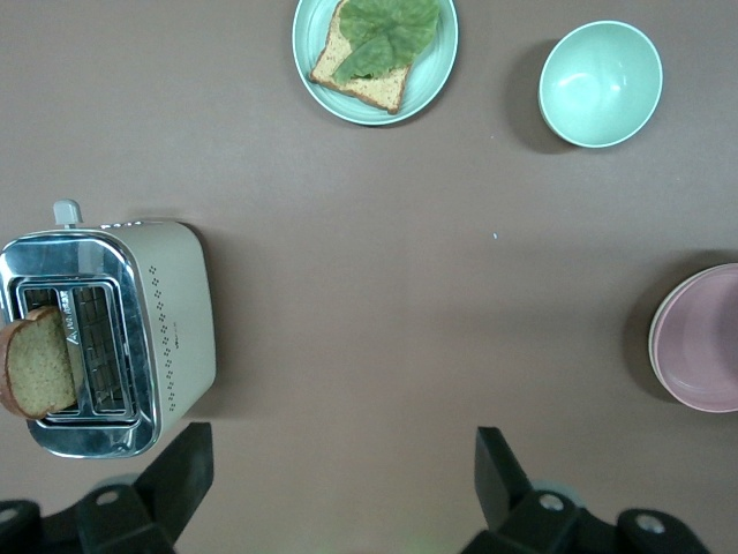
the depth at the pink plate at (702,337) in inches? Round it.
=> ~23 inches
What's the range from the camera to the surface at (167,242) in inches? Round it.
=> ~21 inches
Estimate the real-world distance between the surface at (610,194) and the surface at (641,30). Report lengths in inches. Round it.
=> ~8 inches
